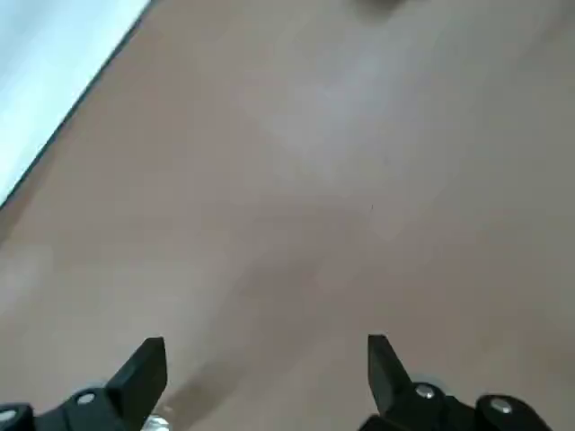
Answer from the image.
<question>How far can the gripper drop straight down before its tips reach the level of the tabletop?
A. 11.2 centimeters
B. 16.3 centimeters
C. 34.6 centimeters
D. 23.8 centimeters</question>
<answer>C</answer>
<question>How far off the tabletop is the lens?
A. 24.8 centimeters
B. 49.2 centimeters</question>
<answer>B</answer>
